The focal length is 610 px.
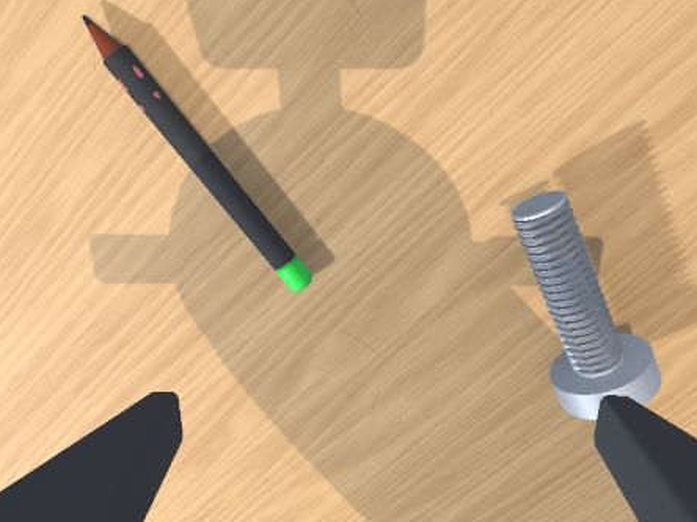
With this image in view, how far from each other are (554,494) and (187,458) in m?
0.134

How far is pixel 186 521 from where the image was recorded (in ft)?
0.743

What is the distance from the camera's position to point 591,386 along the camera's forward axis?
0.572 ft

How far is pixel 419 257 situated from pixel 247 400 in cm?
7.7

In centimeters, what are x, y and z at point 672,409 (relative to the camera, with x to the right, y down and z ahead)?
(11.1, 5.1, 20.5)

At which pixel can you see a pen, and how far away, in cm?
(198, 157), 17.3 cm

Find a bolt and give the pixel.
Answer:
[581,314]

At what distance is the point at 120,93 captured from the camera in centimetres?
17.6

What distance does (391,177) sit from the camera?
7.15 inches

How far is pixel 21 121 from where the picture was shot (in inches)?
7.07

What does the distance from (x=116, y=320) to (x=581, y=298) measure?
0.470 ft

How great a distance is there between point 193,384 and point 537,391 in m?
0.116

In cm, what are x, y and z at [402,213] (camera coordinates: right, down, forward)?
(1.6, -1.4, 18.5)

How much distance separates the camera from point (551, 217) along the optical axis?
0.530ft

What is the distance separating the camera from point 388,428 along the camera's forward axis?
0.210 metres

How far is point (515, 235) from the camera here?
0.186 metres
